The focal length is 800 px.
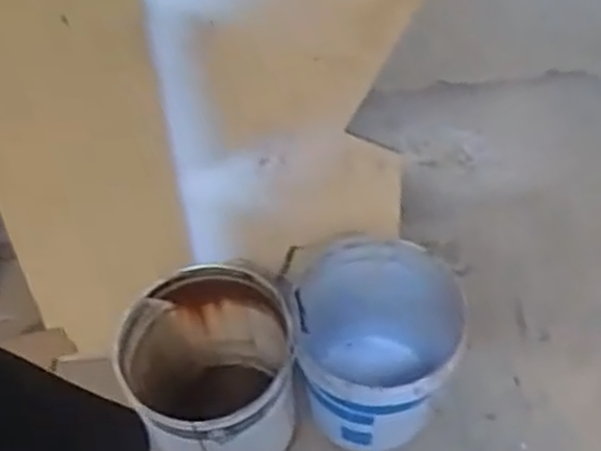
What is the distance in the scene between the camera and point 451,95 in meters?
2.09

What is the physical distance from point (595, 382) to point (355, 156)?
2.240 feet

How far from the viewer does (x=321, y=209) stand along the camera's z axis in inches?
55.70

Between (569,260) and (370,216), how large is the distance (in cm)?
54.0

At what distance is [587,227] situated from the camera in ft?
5.58

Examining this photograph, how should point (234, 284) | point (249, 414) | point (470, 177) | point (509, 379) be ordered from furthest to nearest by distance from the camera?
point (470, 177) → point (509, 379) → point (234, 284) → point (249, 414)

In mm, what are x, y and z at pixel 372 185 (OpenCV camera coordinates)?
(124, -68, 1365)

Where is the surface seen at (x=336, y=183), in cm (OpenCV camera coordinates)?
(6.3, -7.2, 137.2)

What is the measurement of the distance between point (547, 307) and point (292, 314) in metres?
0.65

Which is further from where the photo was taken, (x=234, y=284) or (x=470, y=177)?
(x=470, y=177)

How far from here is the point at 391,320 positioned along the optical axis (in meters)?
1.54

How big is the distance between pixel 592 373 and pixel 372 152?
659 millimetres

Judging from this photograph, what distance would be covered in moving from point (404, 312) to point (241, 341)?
1.042ft

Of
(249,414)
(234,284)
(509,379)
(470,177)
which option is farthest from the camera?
(470,177)

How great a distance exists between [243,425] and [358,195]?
17.02 inches

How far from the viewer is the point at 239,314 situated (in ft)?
4.73

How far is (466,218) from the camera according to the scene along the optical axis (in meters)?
1.77

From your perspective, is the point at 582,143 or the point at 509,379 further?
the point at 582,143

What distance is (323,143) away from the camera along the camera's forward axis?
132.6 centimetres

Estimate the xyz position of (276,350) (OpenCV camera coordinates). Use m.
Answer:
(-0.045, 0.235, 1.503)

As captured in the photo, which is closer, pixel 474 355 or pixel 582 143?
pixel 474 355

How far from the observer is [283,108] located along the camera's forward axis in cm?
130.9

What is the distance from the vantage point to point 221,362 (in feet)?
5.11
